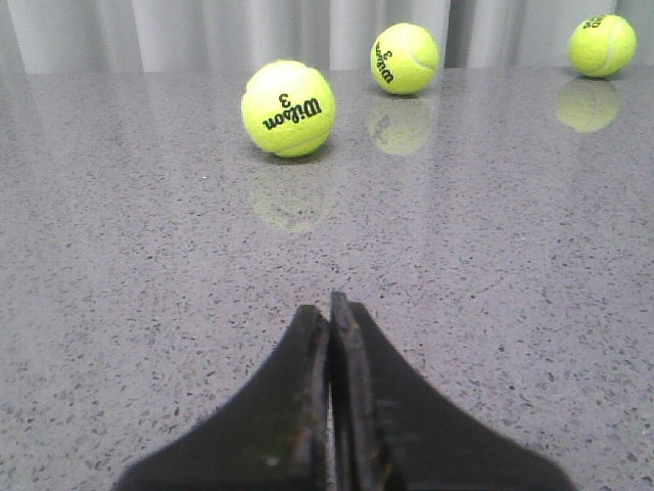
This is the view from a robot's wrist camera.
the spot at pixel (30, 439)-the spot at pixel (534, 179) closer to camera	the spot at pixel (30, 439)
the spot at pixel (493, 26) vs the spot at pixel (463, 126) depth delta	19.1 cm
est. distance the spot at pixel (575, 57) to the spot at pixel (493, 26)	11.0 cm
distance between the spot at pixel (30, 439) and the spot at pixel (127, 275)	9.2 cm
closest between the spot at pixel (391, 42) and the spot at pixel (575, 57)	the spot at pixel (391, 42)
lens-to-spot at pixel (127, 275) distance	24.6 cm
